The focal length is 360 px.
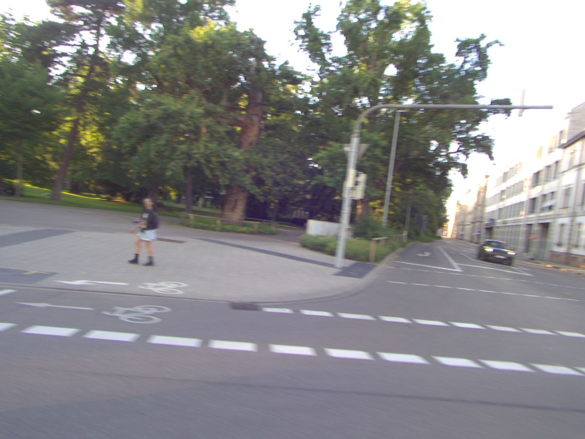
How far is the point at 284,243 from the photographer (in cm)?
1969

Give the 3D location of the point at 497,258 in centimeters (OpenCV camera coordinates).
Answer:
(1306, 242, 2292)

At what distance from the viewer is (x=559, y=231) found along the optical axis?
124 feet

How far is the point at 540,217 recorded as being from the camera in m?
44.3

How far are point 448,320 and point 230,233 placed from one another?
16.6 m

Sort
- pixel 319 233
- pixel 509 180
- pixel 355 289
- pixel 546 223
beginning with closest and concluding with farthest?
1. pixel 355 289
2. pixel 319 233
3. pixel 546 223
4. pixel 509 180

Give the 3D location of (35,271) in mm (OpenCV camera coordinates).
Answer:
(-4994, 968, 6996)

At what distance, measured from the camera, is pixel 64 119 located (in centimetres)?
2634

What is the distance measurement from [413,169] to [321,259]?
18.9 meters

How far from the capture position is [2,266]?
7.05 meters

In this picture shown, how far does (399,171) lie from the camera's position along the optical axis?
31.5 m

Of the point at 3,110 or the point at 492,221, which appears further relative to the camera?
the point at 492,221

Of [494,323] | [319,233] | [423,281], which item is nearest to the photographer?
[494,323]

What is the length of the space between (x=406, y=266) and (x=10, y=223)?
1586 centimetres

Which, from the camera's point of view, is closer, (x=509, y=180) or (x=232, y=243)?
(x=232, y=243)

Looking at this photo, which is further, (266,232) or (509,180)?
(509,180)

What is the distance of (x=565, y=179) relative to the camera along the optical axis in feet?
124

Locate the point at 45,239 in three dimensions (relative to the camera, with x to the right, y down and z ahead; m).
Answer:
(-7.15, 0.57, 10.46)

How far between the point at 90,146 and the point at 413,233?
45.4m

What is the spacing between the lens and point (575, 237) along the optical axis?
33.9 meters

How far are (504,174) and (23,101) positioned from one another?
76919mm

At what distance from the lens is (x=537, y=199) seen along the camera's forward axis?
158 feet

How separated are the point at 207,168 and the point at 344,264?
10519 mm
